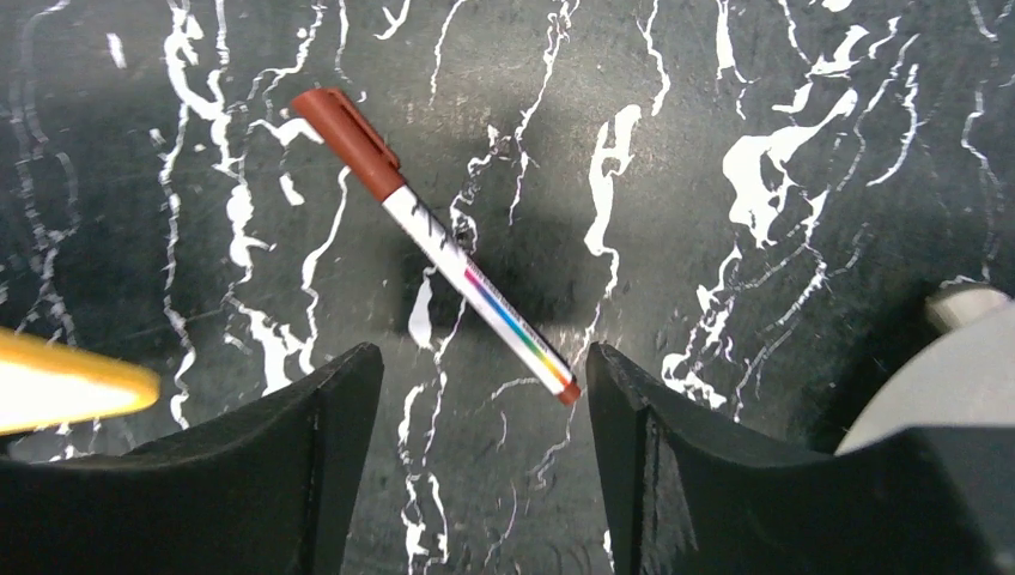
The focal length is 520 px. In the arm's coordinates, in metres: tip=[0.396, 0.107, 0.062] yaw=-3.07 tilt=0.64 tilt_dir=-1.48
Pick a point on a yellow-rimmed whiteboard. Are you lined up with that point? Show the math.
Yellow-rimmed whiteboard: at (65, 383)
Spot straight below the gripper: (486, 319)
Error right in the picture ≈ -0.113 m
Error up in the picture ≈ -0.005 m
Picture right, in the arm's axes = (cos(yaw), sin(yaw)) = (cos(-3.07), sin(-3.07)) = (-0.997, -0.072)
Picture up, in the arm's axes = (-sin(yaw), cos(yaw)) = (0.072, -0.997)
Move = error right × picture right + error up × picture up = -0.113 × (-0.997, -0.072) + (-0.005) × (0.072, -0.997) = (0.112, 0.013) m
Goal = tip + move = (0.396, 0.107) + (0.112, 0.013) = (0.508, 0.120) m
Length of the move = √(0.112² + 0.013²) = 0.113 m
Lined up (within 0.02 m)? 0.113 ≥ 0.02, so no
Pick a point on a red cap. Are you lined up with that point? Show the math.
Red cap: at (322, 104)
Spot straight below the gripper: (486, 319)
Error right in the picture ≈ -0.052 m
Error up in the picture ≈ 0.072 m
Picture right, in the arm's axes = (cos(yaw), sin(yaw)) = (cos(-3.07), sin(-3.07)) = (-0.997, -0.072)
Picture up, in the arm's axes = (-sin(yaw), cos(yaw)) = (0.072, -0.997)
Move = error right × picture right + error up × picture up = -0.052 × (-0.997, -0.072) + 0.072 × (0.072, -0.997) = (0.057, -0.068) m
Goal = tip + move = (0.396, 0.107) + (0.057, -0.068) = (0.453, 0.039) m
Length of the move = √(0.057² + (-0.068)²) = 0.089 m
Lined up (within 0.02 m)? 0.089 ≥ 0.02, so no
